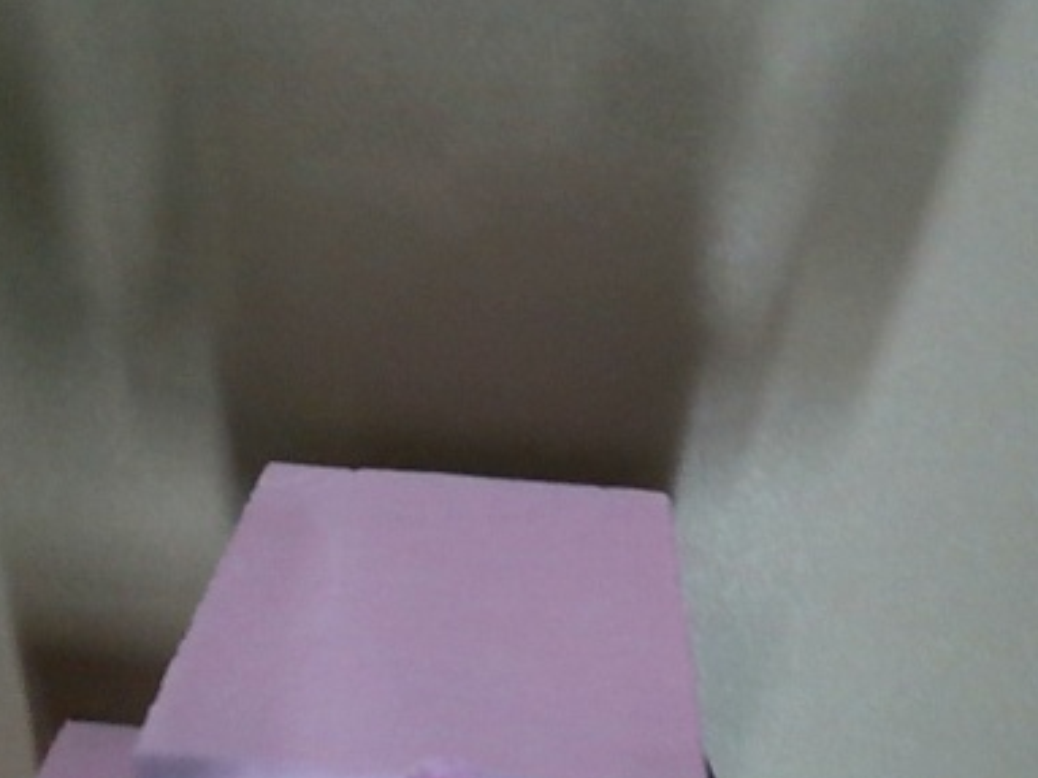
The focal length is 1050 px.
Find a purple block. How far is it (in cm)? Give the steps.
Location: (421, 765)
Endpoints: (139, 750), (700, 750)
Size in the image = 700 - 139 = 561 px
Actual size ~ 5.9 cm
Distance from the camera = focal length * actual size / size in the image = 1050 * 5.9 / 561 = 11.0 cm
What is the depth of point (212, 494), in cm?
17.4
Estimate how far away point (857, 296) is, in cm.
15.0
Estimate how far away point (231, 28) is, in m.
0.137
